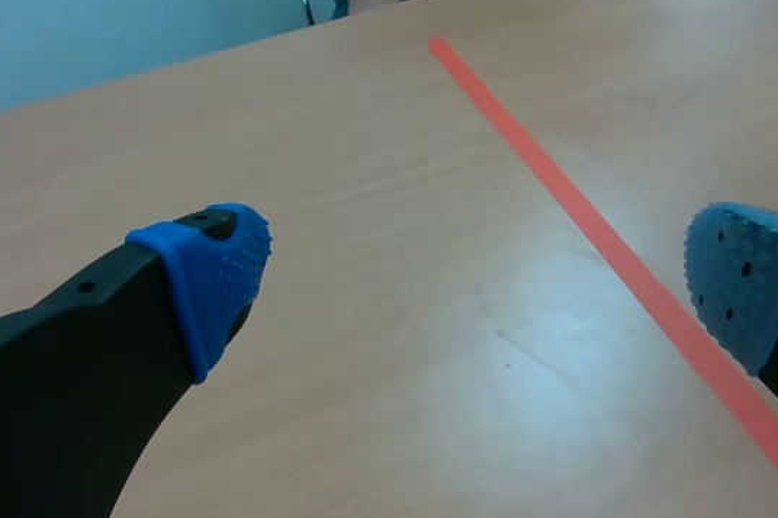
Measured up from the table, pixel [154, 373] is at 21.8 centimeters.
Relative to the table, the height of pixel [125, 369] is 22.4 centimeters.
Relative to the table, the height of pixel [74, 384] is 23.1 centimeters.
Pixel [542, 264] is 0.0 centimeters above the table.
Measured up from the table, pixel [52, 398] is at 23.3 centimeters.
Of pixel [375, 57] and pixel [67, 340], pixel [67, 340] is higher.
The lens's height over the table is 29.4 centimeters.
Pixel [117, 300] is 23.3 centimeters above the table.
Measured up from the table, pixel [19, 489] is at 22.9 centimeters.
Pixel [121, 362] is 22.6 centimeters above the table.
